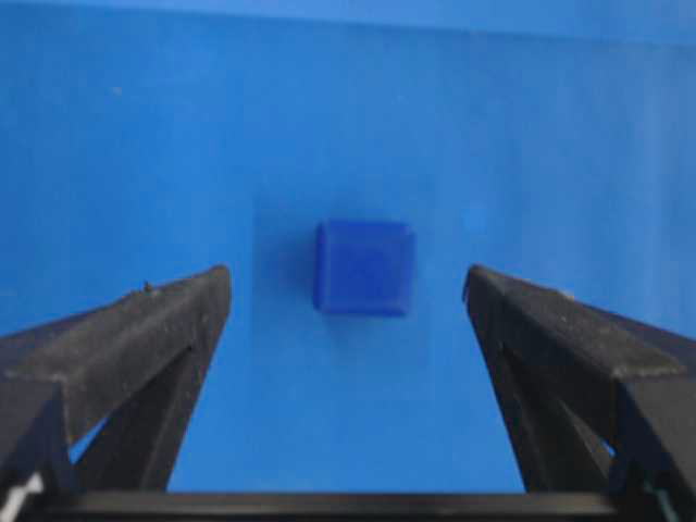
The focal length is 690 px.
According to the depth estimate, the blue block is 26.8 centimetres from the camera.
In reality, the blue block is 3.9 centimetres wide.
